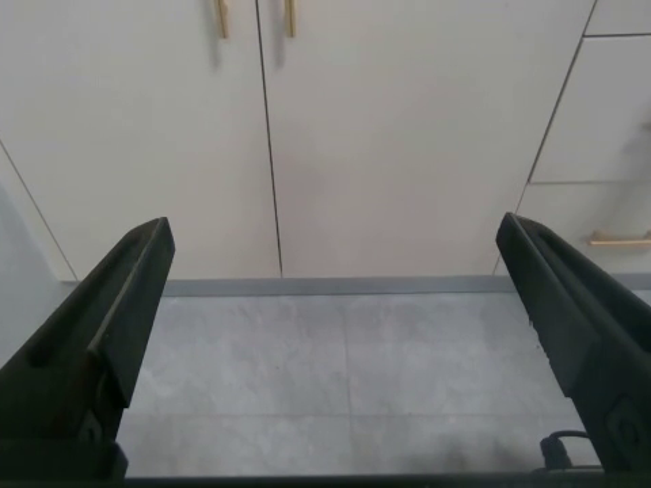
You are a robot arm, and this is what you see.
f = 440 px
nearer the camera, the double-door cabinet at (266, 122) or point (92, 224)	the double-door cabinet at (266, 122)
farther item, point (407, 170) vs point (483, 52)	point (407, 170)
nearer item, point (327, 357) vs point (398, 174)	point (398, 174)
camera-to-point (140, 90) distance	61 centimetres
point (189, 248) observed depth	82 centimetres
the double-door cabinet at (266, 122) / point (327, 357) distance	48 centimetres
